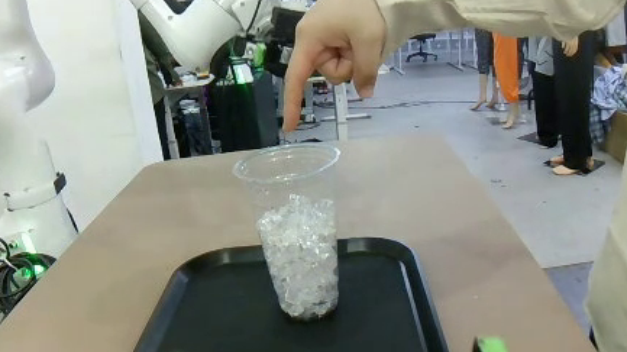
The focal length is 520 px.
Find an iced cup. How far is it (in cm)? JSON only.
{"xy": [287, 178], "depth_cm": 40.5}
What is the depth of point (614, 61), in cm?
373.8
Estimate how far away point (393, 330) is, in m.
0.44
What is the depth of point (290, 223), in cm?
42.8
